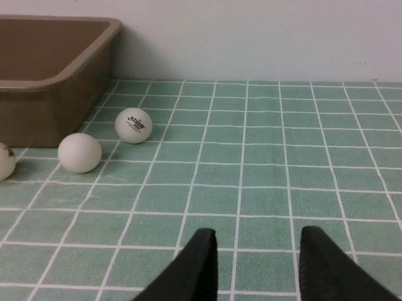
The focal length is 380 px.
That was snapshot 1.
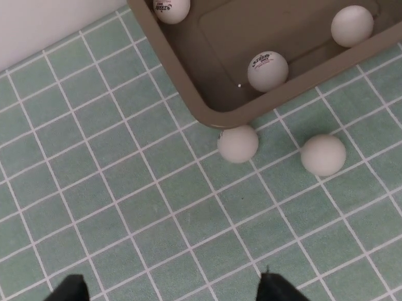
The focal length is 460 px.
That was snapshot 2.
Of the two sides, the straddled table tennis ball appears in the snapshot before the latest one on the left.
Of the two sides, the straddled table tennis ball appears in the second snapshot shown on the right.
